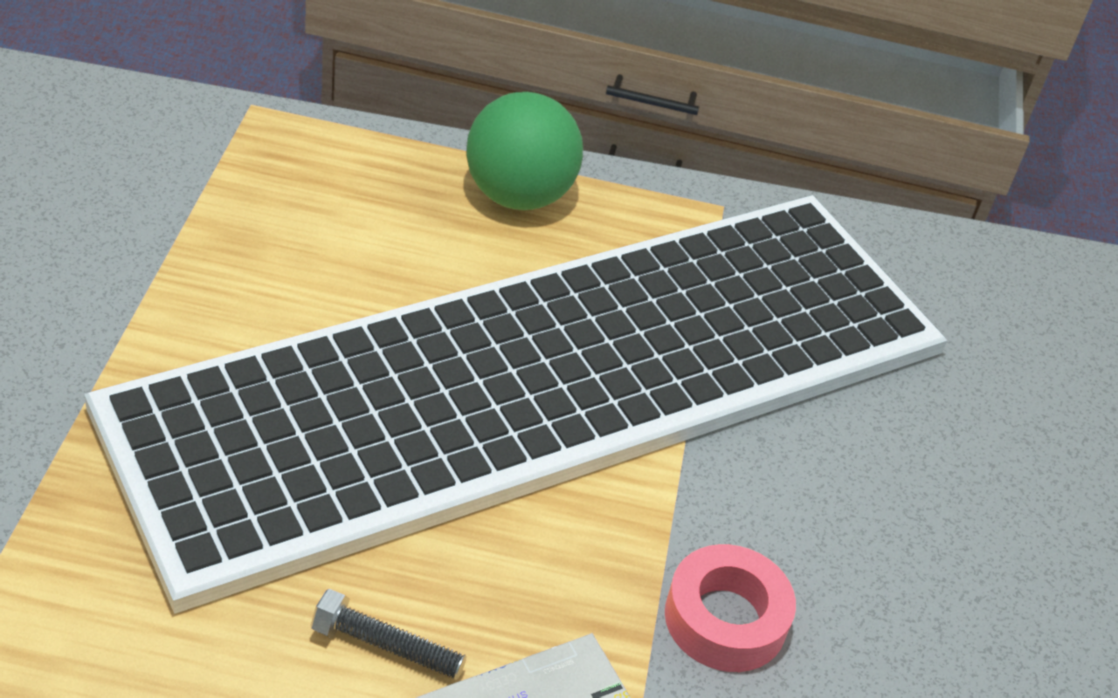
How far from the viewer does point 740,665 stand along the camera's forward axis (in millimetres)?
687

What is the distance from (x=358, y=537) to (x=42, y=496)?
0.485ft

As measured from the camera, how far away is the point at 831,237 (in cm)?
88.6

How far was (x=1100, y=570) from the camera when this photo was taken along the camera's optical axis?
2.493ft

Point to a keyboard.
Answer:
(492, 393)

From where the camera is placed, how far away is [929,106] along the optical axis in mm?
1884

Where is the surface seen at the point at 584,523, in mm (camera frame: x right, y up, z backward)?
(12, -83, -739)

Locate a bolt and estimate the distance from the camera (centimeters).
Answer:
[383, 635], 66.5 centimeters

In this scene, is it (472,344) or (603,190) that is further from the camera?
(603,190)

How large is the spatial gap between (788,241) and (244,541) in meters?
0.363

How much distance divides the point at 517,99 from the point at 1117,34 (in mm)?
1881

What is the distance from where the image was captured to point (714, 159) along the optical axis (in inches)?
78.02

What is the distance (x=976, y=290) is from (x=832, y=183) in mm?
1092

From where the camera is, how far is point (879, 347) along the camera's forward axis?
830 millimetres

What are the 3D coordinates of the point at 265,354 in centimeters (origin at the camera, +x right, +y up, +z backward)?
(-14.6, -0.3, -76.6)

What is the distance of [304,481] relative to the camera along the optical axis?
2.340 ft

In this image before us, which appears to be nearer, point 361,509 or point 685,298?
point 361,509

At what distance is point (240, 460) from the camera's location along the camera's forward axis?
71.7 centimetres

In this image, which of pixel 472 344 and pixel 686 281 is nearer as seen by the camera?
pixel 472 344
